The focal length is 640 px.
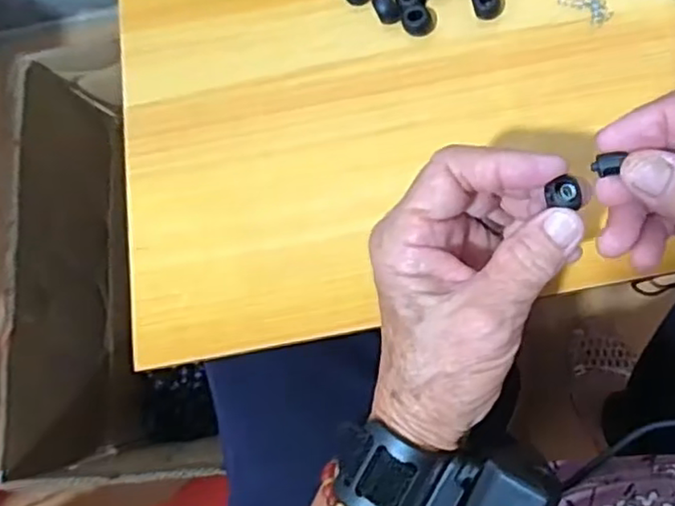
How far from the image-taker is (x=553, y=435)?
2.285 feet

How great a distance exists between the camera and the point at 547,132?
0.344 meters

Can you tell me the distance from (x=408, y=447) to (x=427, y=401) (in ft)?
0.074

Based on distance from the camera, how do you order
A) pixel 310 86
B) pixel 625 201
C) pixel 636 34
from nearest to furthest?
1. pixel 625 201
2. pixel 636 34
3. pixel 310 86

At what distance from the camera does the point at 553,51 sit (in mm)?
351

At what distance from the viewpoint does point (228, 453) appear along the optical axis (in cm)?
45.3

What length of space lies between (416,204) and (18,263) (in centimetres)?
54.4

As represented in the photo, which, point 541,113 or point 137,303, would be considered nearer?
point 541,113

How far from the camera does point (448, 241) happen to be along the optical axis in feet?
0.880

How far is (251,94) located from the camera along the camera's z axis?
0.400 meters

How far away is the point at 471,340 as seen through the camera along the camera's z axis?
247 millimetres

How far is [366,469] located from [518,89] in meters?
0.222

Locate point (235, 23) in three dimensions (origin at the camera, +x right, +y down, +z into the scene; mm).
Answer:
(-58, -142, 412)

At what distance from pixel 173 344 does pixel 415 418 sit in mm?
167

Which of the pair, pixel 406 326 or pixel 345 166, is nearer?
pixel 406 326

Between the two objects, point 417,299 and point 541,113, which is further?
point 541,113

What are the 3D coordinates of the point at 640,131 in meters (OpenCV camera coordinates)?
(0.117, -0.047, 0.224)

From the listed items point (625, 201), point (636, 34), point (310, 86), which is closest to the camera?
point (625, 201)

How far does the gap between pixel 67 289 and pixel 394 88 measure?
0.515 meters

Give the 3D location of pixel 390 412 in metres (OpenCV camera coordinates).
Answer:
(0.024, 0.067, 0.274)

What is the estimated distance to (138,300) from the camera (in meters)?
0.392

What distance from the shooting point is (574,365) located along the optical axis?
73.4cm

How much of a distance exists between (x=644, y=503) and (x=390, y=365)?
6.95 inches
